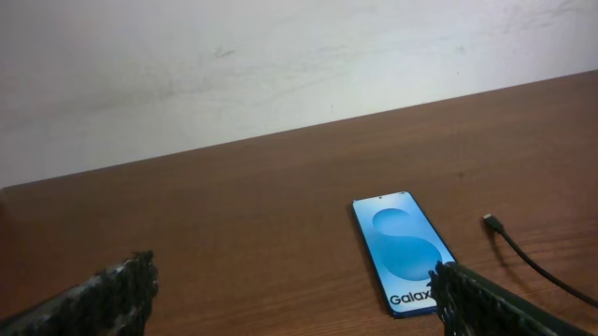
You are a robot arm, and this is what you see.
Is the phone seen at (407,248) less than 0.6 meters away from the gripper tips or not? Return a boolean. true
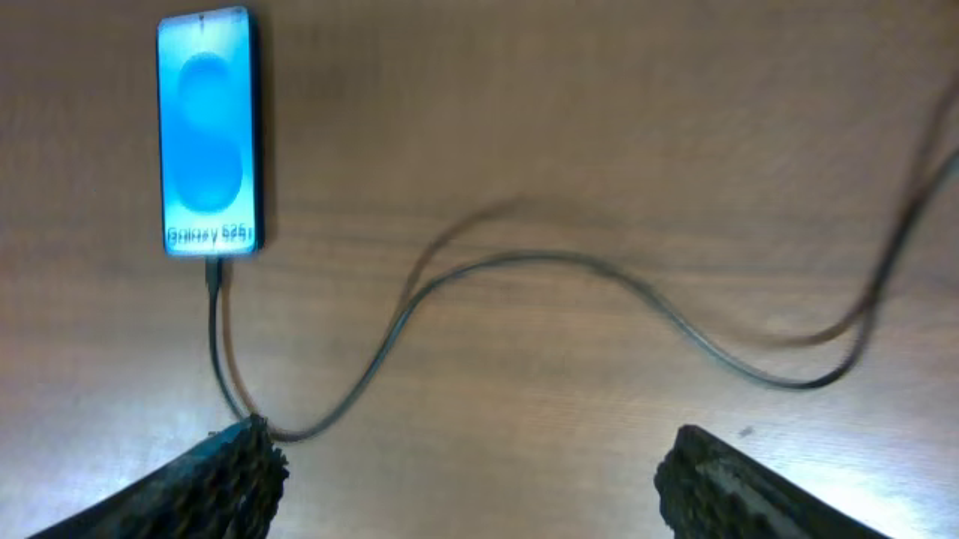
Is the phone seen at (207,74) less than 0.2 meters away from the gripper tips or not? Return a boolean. false
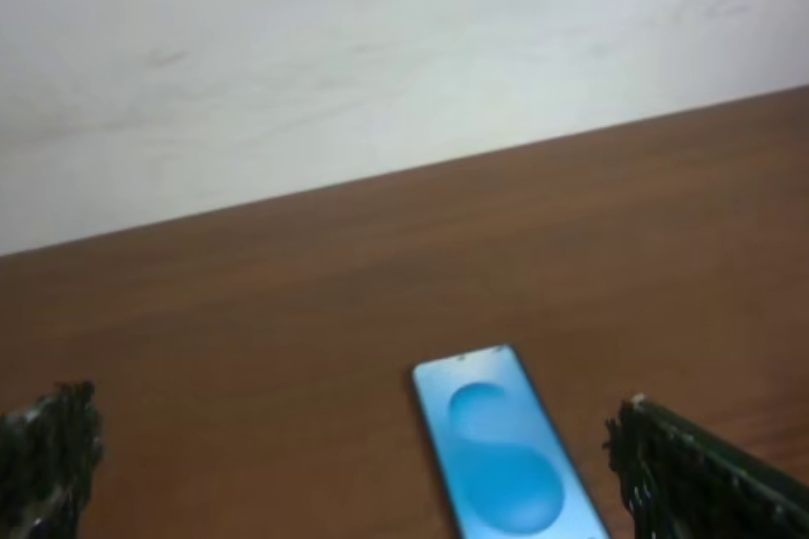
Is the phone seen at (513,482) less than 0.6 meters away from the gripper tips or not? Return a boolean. true
